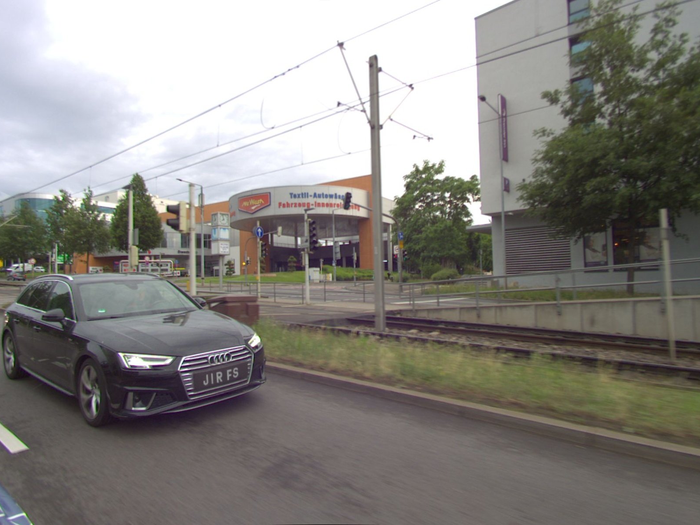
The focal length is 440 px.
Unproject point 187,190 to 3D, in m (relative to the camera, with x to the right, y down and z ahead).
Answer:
(-3.30, -1.42, 8.70)

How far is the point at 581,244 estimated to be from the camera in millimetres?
32172

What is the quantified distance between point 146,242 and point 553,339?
182 ft

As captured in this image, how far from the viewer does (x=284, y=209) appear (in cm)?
7404

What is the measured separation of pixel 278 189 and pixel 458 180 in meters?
33.2

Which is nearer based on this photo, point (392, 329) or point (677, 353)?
point (677, 353)

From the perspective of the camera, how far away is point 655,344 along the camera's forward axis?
10.1m

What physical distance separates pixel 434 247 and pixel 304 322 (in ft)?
98.4

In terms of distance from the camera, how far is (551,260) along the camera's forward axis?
33464mm

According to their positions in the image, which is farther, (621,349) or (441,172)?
(441,172)

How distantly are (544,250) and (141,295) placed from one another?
1282 inches

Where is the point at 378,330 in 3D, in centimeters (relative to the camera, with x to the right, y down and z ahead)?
(76, 180, 1183)

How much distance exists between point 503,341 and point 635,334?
3.89m

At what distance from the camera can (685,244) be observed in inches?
1121

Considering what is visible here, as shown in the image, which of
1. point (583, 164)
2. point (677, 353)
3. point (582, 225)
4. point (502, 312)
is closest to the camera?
point (677, 353)

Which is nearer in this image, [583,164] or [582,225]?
[583,164]

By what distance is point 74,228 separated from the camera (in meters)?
61.7

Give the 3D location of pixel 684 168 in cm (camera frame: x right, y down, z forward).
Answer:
(1476, -405, 2008)

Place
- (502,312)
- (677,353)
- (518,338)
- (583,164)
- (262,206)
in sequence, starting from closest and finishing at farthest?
(677,353) < (518,338) < (502,312) < (583,164) < (262,206)

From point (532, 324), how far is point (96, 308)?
455 inches

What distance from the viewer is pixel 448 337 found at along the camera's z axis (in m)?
11.0

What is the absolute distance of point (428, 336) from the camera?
1135 centimetres

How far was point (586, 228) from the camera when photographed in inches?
1019
